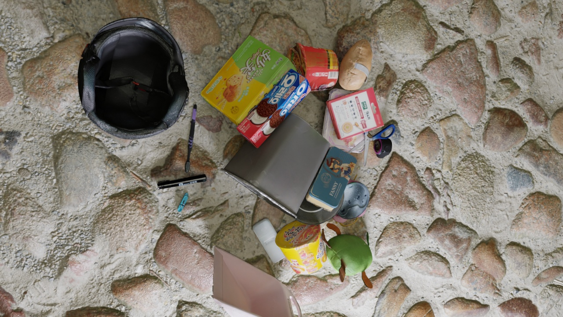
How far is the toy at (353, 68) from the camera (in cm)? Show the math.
Opposite edges: (364, 39), (347, 90)
True size: about 14.6 cm
Size in pixels = sqrt((364 - 347)^2 + (90 - 39)^2) = 54 px
Focal length: about 400 px
Depth = focal length * true size / size in pixels = 400 * 14.6 / 54 = 108.1 cm
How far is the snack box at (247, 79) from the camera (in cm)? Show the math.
Opposite edges: (274, 49), (221, 112)
True size: about 21.4 cm
Size in pixels = sqrt((274 - 221)^2 + (112 - 49)^2) = 82 px
Depth = focal length * true size / size in pixels = 400 * 21.4 / 82 = 104.4 cm
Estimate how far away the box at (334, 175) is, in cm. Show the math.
Opposite edges: (346, 152), (319, 207)
True size: about 16.6 cm
Size in pixels = sqrt((346 - 319)^2 + (207 - 152)^2) = 61 px
Depth = focal length * true size / size in pixels = 400 * 16.6 / 61 = 108.9 cm
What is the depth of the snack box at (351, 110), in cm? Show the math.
Opposite edges: (332, 121), (378, 106)
True size: about 13.4 cm
Size in pixels = sqrt((378 - 332)^2 + (121 - 106)^2) = 48 px
Depth = focal length * true size / size in pixels = 400 * 13.4 / 48 = 111.7 cm
